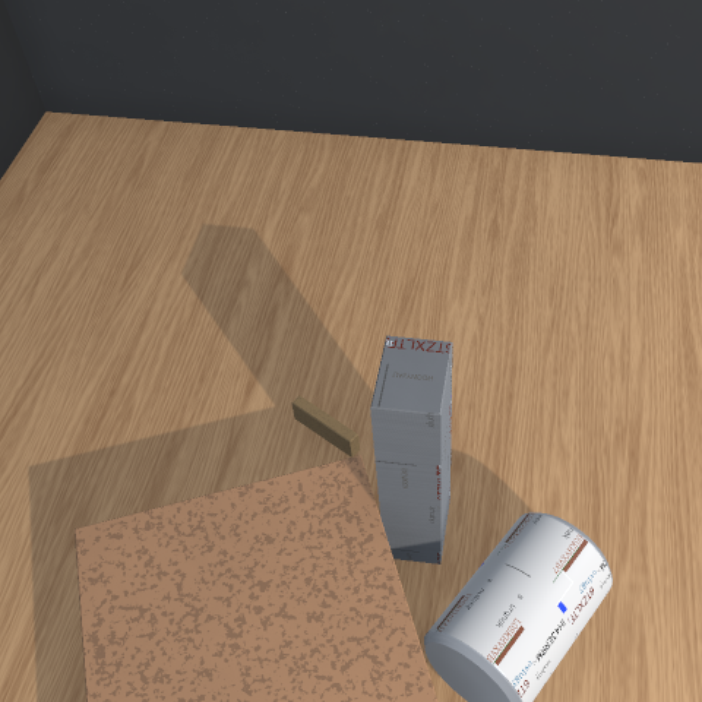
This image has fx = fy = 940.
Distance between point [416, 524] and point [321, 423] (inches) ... 5.2
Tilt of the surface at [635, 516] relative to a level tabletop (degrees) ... 0
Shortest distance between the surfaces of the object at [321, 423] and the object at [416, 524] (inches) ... 1.8
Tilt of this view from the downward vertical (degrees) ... 41
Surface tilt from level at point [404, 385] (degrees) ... 0
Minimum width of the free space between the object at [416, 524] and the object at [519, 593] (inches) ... 1.3
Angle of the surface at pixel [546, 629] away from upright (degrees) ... 48
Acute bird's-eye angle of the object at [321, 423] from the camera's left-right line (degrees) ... 41
